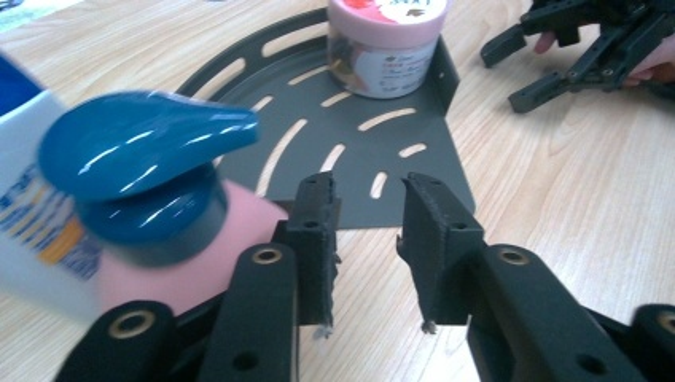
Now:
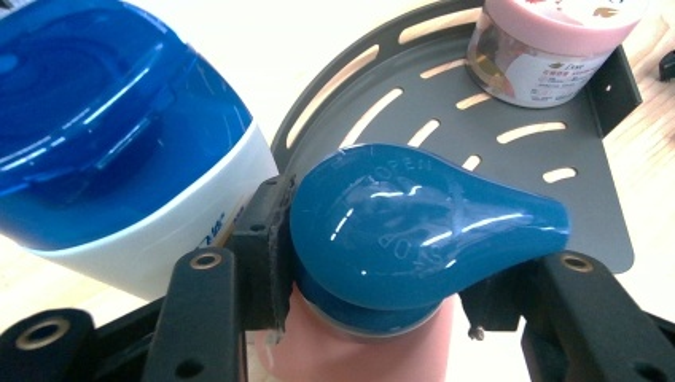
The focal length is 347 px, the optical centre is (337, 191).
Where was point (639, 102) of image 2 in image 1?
[458, 80]
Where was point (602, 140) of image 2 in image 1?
[445, 118]
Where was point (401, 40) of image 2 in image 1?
[266, 53]
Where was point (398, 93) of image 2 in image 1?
[269, 99]
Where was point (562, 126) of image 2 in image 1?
[413, 110]
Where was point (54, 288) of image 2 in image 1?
out of view
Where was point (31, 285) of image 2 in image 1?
out of view
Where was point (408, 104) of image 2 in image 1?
[278, 108]
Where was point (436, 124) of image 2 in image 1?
[304, 122]
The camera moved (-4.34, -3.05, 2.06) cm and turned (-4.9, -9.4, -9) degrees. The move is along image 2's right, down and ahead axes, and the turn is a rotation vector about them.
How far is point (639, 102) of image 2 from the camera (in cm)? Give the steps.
In image 1: (458, 80)
Lens distortion: small
Without the rotation = (458, 80) rotated by (4.9, 9.4, 9) degrees = (552, 63)
Disparity in x = 552 - 639 = -87 px
Pixels from centre = 552 - 337 = 215 px
Depth = (focal length × move right - pixels from centre × move ahead) / disparity = (347 × (-4.34) - 215 × 2.06) / (-87) = (-1505.98 - 442.9) / (-87) = -1948.88 / (-87) = 22.4 cm
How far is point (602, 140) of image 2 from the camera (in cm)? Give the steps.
In image 1: (445, 118)
Lens distortion: small
Without the rotation = (445, 118) rotated by (4.9, 9.4, 9) degrees = (528, 104)
Disparity in x = 528 - 602 = -74 px
Pixels from centre = 528 - 337 = 191 px
Depth = (focal length × move right - pixels from centre × move ahead) / disparity = (347 × (-4.34) - 191 × 2.06) / (-74) = (-1505.98 - 393.46) / (-74) = -1899.44 / (-74) = 25.7 cm
